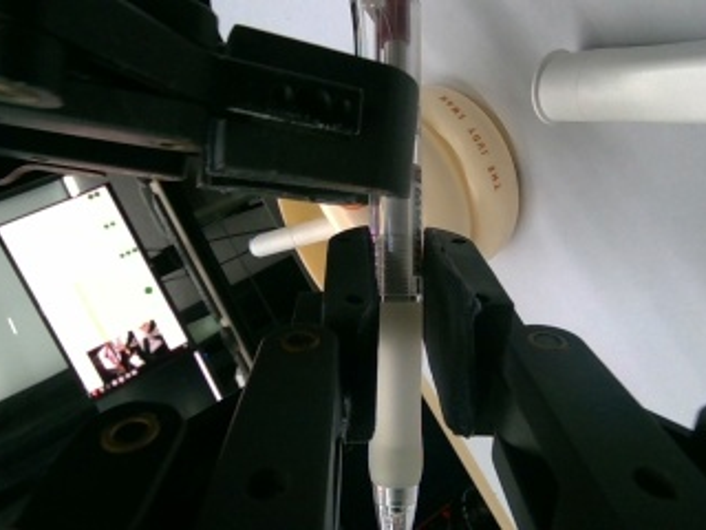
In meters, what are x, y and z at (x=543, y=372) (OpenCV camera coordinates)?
(0.026, 0.015, 0.065)

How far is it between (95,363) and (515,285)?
4.427 feet

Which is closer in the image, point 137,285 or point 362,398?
point 362,398

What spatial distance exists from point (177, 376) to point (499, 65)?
1376 millimetres

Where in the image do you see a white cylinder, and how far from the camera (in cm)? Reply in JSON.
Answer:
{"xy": [671, 76], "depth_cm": 13.6}

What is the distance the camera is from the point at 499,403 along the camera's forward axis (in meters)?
0.078

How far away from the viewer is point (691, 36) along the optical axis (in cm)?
14.6

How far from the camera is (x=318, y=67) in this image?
0.280ft

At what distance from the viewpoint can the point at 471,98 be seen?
0.244m

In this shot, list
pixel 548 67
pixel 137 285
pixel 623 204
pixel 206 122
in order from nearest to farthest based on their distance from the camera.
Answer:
pixel 206 122 < pixel 548 67 < pixel 623 204 < pixel 137 285

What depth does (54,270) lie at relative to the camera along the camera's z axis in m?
1.341

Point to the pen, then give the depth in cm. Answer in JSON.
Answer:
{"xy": [393, 365], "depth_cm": 9.0}

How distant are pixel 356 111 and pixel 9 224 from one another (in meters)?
1.558

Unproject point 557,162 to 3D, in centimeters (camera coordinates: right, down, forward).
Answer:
(9.3, -4.7, 21.5)

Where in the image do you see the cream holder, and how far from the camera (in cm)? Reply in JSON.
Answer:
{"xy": [473, 175], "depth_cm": 22.1}

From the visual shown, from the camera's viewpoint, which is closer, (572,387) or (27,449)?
(572,387)

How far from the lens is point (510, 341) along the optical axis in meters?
0.073

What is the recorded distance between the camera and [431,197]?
21.2cm

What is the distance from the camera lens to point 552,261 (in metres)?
0.247

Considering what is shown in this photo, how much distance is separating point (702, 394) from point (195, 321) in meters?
1.409
